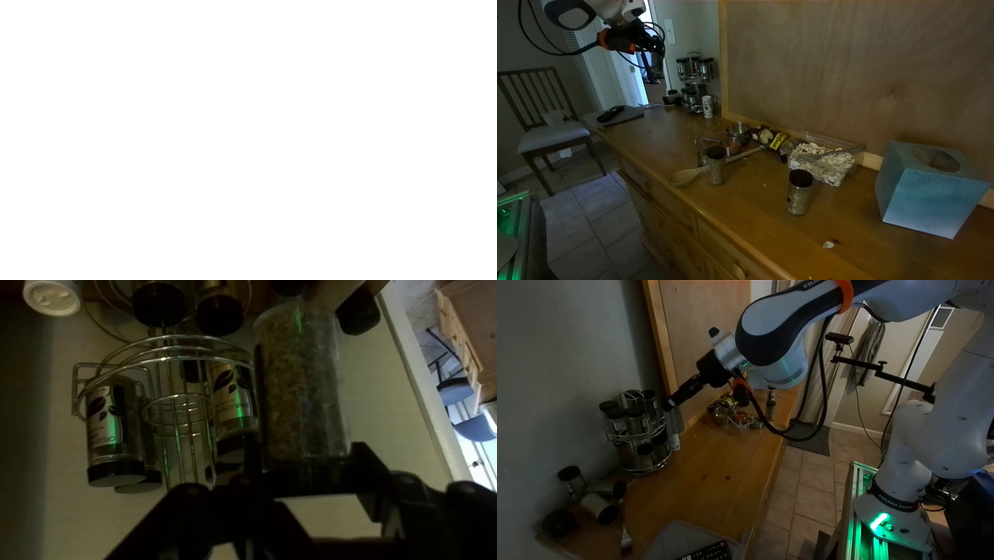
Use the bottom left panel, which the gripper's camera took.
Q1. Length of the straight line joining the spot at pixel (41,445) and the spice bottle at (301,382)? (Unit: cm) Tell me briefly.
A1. Straight line: 31 centimetres.

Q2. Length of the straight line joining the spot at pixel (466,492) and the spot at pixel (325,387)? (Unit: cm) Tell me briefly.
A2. Straight line: 7 centimetres.

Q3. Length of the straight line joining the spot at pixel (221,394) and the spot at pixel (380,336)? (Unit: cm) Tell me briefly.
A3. Straight line: 41 centimetres.

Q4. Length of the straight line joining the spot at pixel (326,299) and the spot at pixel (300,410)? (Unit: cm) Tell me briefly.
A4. Straight line: 31 centimetres.

